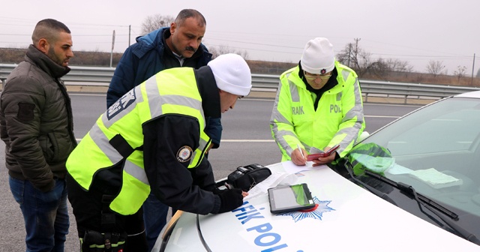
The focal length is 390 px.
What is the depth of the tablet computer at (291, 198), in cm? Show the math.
Edge pixels: (268, 201), (312, 195)
Physical size: about 20.6 cm
Size in pixels = sqrt((312 - 268)^2 + (201 - 195)^2) = 44 px
Distance = focal length * physical size / size in pixels = 390 * 20.6 / 44 = 182.6 cm
